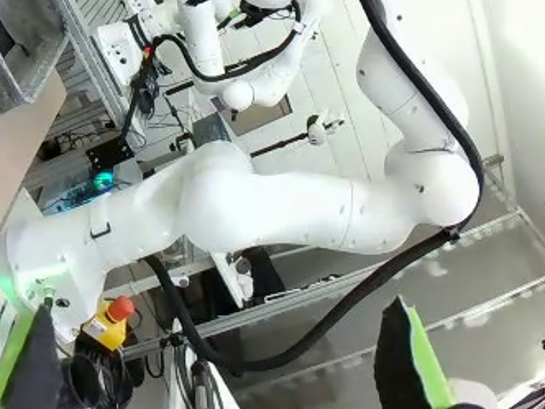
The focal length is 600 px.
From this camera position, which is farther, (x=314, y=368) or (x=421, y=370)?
(x=314, y=368)

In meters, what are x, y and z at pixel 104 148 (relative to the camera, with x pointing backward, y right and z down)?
(-1.953, -0.566, -0.187)

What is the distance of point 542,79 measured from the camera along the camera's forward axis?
291.3 centimetres

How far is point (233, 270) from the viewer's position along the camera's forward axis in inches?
93.80

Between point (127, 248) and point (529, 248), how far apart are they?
315.1cm

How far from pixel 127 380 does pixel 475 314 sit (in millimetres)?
2575

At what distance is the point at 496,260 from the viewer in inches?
136.76

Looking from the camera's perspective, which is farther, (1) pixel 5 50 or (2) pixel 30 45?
(2) pixel 30 45

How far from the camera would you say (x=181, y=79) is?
94.90 inches

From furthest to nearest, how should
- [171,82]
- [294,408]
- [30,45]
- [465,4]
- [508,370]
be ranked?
[465,4], [294,408], [508,370], [171,82], [30,45]

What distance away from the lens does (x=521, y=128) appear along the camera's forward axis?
3487 mm

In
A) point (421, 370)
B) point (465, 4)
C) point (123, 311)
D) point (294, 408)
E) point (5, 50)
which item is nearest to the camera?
point (421, 370)

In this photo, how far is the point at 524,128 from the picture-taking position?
3.426 metres

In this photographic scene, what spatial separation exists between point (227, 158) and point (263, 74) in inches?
40.30

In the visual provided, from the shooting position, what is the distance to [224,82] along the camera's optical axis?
5.966 feet

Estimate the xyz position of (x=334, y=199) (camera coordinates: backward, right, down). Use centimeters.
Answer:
(-80.0, 8.3, -0.6)

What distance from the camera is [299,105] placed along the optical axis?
3.698 metres

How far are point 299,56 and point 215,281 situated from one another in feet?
3.823

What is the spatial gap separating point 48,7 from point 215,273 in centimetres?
187.5

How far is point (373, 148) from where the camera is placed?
3912mm

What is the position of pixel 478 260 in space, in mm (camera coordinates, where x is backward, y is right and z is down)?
(-3532, 1275, 350)

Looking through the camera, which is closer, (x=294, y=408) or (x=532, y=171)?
(x=294, y=408)

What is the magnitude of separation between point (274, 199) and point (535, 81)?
2.717 metres
